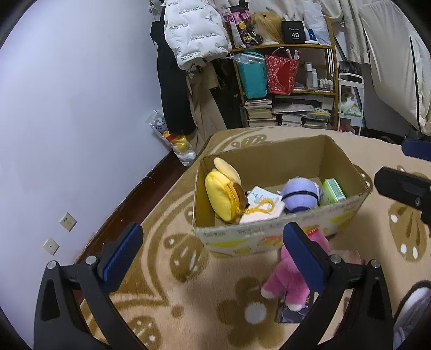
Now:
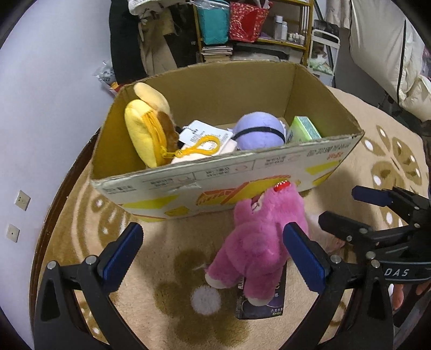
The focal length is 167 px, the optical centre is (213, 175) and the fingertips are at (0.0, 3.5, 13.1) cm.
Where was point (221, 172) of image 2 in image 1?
[277, 225]
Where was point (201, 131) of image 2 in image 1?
[260, 195]
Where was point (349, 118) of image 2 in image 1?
[361, 180]
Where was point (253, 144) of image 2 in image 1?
[295, 204]
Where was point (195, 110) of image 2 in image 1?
[253, 176]
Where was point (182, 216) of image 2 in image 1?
[243, 254]
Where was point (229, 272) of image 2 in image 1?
[277, 287]
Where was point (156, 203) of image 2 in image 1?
[231, 244]
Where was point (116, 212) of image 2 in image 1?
[187, 249]
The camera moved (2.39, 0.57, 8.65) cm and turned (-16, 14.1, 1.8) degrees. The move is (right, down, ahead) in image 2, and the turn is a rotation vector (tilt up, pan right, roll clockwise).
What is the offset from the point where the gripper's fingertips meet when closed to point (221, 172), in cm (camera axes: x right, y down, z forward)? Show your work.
In image 1: (277, 225)
Lens distortion: too large to triangulate
Depth by eye ≈ 11.2 cm
Right of the camera = (x - centre x) * depth / focal length = (221 - 213) * 11.2 / 167 = 0.5 cm
Down from the camera = (y - centre y) * depth / focal length = (172 - 175) * 11.2 / 167 = -0.2 cm
Offset = (right, down, depth) - fingertips = (0.5, -0.2, 11.2) - (0.0, 3.5, 13.1) = (0.5, -3.7, -1.9) cm
If I closed now, would that point be between the fingertips? no
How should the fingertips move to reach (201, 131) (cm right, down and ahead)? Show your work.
In image 1: (260, 195)
Lens distortion: too large to triangulate
Depth by eye ≈ 18.4 cm
Right of the camera ≈ -1.4 cm
Down from the camera ≈ -5.1 cm
Offset = (right, down, depth) - fingertips = (-1.4, -5.1, 18.4) - (0.0, 3.5, 13.1) = (-1.4, -8.6, 5.3) cm
If I closed now, would that point be between the fingertips? no
